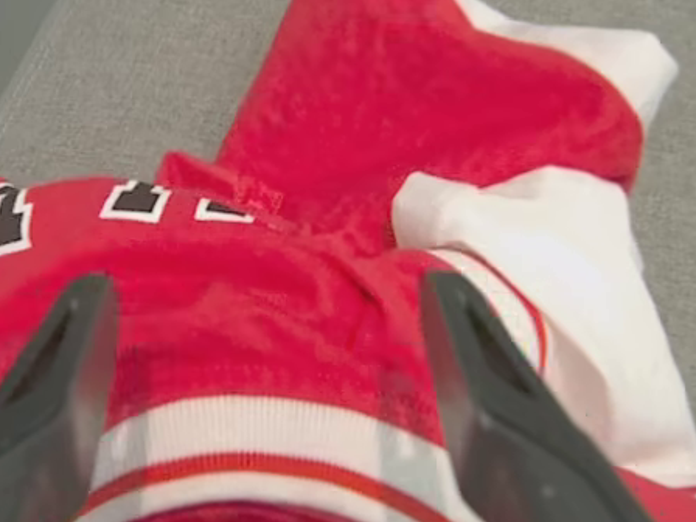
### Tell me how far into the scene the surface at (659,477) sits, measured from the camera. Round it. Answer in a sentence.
From the lens, the surface at (659,477) is about 17 centimeters away.

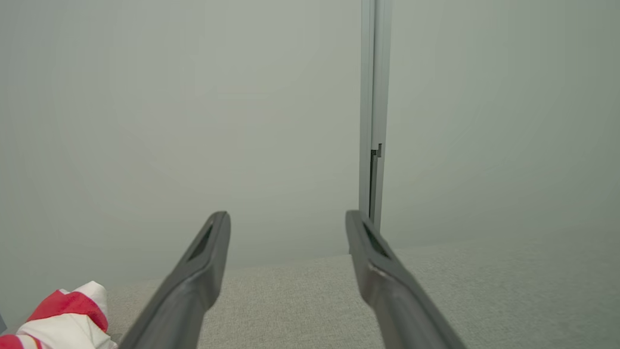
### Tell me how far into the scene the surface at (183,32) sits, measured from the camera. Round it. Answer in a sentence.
From the lens, the surface at (183,32) is about 59 centimeters away.

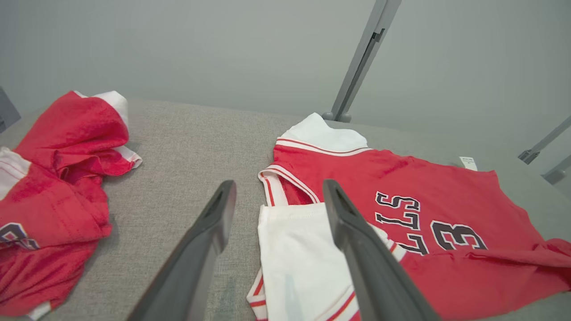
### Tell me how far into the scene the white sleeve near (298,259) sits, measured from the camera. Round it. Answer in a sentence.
From the lens, the white sleeve near (298,259) is about 20 centimeters away.

